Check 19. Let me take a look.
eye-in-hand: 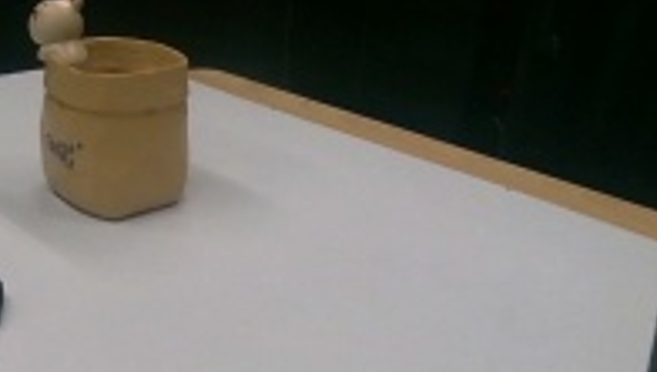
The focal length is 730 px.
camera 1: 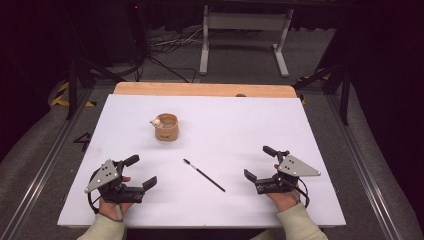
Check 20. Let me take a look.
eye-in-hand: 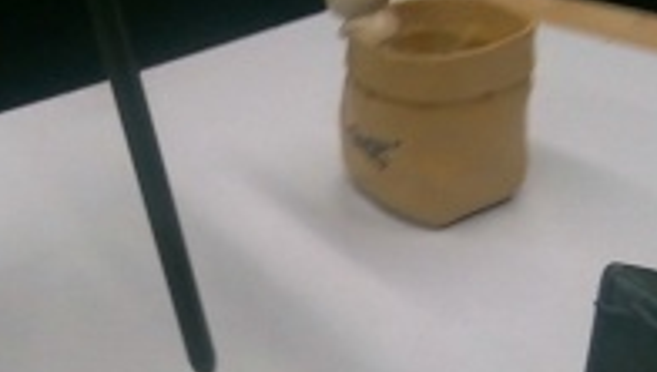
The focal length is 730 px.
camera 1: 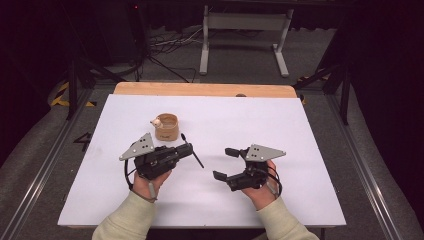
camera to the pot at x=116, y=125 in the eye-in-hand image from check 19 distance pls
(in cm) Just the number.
34.7

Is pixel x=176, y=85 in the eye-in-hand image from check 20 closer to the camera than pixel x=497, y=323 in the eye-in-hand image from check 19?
nope

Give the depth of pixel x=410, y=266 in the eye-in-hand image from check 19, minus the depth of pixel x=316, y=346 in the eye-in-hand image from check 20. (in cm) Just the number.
10.0

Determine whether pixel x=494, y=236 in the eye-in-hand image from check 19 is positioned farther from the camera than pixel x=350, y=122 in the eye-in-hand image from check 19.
nope

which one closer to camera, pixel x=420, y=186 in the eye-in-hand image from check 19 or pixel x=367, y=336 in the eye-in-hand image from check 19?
pixel x=367, y=336 in the eye-in-hand image from check 19

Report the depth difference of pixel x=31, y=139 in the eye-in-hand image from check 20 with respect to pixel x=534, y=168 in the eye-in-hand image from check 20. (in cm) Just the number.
7.7

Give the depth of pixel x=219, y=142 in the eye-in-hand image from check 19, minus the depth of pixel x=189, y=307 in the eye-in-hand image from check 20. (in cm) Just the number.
35.2

